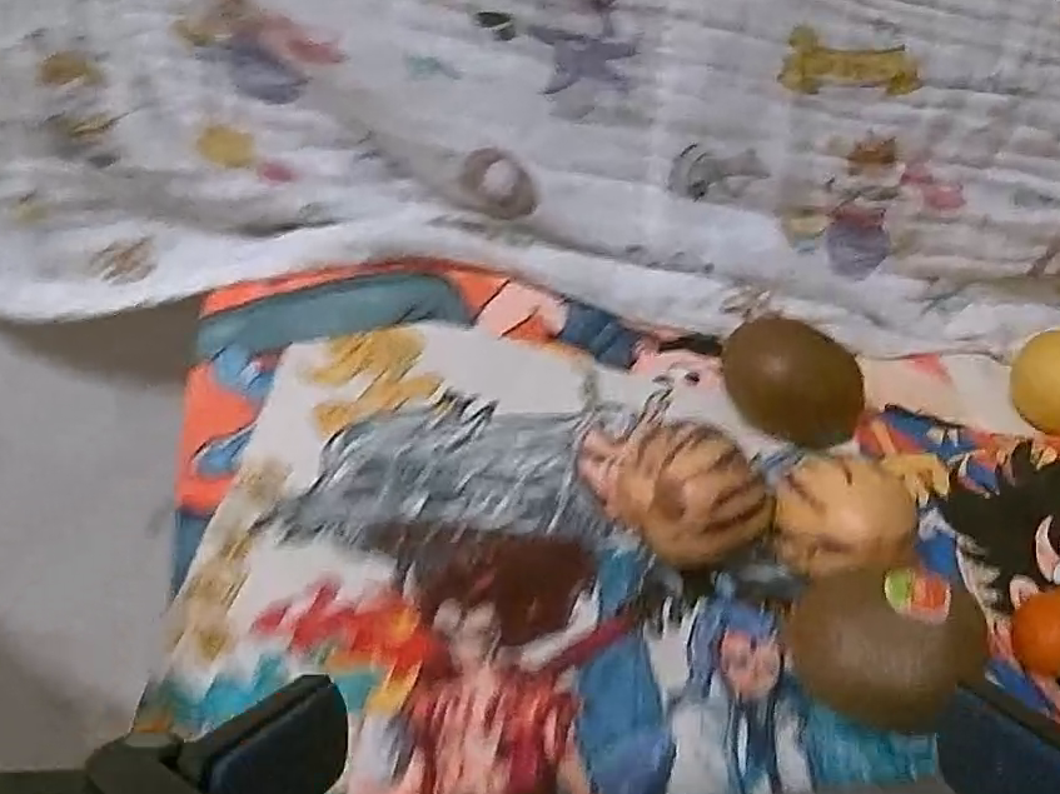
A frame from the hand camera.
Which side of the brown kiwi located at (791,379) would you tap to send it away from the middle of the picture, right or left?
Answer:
Left.
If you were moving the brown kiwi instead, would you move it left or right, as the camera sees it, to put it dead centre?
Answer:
Left.
